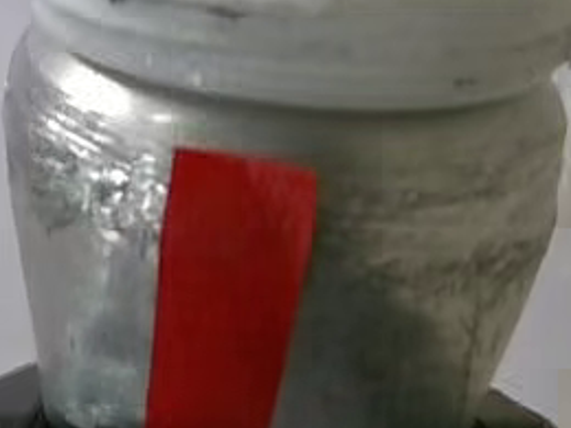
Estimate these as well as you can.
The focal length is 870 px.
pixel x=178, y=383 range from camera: 0.063 m
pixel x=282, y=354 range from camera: 0.061 m
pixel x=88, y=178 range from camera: 0.061 m
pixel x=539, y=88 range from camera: 0.067 m
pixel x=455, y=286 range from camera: 0.063 m
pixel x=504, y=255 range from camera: 0.065 m
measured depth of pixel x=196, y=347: 0.062 m
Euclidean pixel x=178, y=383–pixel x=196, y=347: 0.003 m
